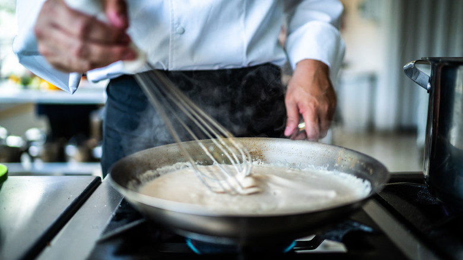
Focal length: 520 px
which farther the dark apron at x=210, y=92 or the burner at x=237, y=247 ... The dark apron
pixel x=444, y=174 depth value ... 543 mm
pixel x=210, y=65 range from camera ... 749 mm
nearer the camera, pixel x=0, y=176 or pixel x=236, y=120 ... Pixel x=0, y=176
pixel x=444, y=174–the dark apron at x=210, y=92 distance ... 352 mm
